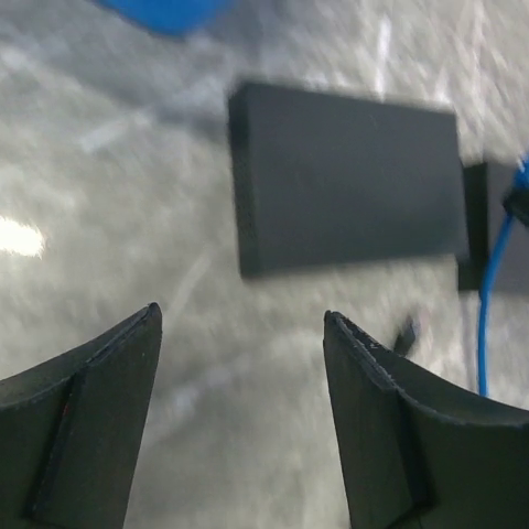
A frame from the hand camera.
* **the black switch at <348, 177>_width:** 9.3 centimetres.
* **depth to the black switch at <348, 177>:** 23.9 centimetres.
